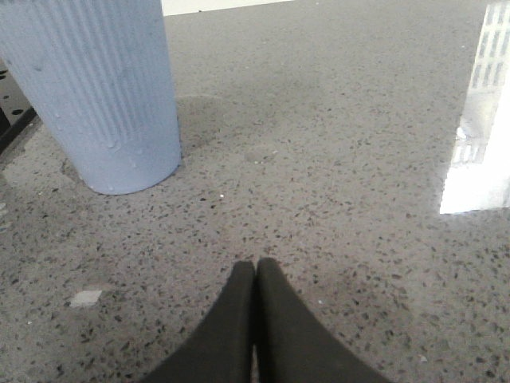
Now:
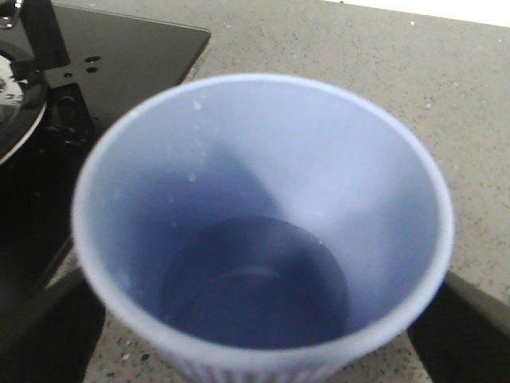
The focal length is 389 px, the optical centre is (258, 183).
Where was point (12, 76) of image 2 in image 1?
out of view
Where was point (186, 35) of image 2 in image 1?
hidden
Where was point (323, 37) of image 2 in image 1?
[186, 29]
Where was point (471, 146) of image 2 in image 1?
[293, 53]
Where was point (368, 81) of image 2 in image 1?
[219, 41]
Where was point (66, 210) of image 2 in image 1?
out of view
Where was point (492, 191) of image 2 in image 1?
[306, 69]
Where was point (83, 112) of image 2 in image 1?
out of view
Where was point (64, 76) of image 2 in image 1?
out of view
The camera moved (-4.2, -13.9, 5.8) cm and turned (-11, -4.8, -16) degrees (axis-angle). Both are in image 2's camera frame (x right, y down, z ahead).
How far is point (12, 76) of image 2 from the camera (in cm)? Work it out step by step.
Same point in image 1: out of view, so can't triangulate
Depth by eye ~ 26.4 cm
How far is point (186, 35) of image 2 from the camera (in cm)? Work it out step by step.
Same point in image 1: hidden, so can't triangulate
Depth by eye ~ 33.2 cm
